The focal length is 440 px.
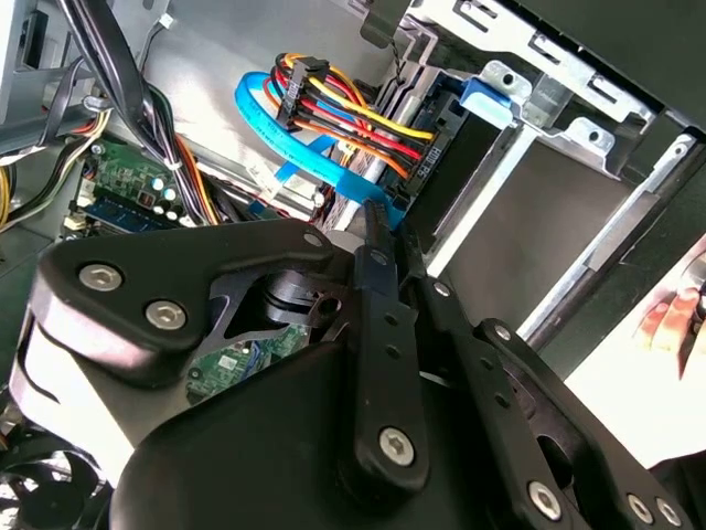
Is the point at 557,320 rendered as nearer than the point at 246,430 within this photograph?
No

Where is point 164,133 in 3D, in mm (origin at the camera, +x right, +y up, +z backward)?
(-95, 65, -221)

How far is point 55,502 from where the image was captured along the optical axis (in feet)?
0.96

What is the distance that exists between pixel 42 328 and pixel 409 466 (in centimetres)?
6.3

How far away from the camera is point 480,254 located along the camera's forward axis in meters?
0.27

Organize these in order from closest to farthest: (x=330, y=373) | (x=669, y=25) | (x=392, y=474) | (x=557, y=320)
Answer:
(x=392, y=474), (x=330, y=373), (x=669, y=25), (x=557, y=320)

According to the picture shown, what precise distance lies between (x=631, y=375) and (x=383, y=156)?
371 mm

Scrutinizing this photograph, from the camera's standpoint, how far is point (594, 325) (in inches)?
6.22

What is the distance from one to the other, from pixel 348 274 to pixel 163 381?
0.195 ft

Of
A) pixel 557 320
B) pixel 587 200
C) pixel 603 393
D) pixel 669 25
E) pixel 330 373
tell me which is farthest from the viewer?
pixel 603 393

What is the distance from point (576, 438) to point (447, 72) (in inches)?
4.56

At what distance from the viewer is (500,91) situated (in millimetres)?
138

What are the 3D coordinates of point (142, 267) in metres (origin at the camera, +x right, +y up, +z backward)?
(-0.038, -0.001, -0.079)

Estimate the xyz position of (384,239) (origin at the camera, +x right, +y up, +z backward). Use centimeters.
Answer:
(1.0, 0.7, -13.4)

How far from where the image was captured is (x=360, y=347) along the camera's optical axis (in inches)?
3.34

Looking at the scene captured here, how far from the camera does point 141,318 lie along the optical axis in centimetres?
7.0

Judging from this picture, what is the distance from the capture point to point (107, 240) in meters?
0.08

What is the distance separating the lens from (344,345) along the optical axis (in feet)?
0.31

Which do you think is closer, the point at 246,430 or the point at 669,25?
the point at 246,430

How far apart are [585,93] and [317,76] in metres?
0.08

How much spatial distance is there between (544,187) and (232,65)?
0.667 ft

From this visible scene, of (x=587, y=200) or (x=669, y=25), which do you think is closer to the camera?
(x=669, y=25)

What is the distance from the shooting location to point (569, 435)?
0.10 metres
